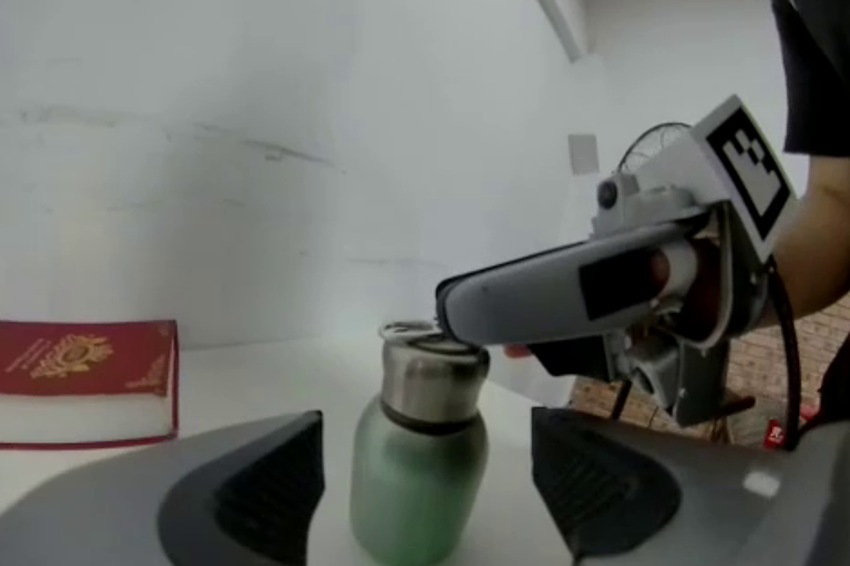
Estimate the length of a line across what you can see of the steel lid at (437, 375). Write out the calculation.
Actual size ≈ 4.7 cm
Edges: (382, 375), (487, 375)
Size in pixels = 487 - 382 = 105 px
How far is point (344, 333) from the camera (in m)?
0.488
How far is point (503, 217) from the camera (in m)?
0.827
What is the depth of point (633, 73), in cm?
100.0
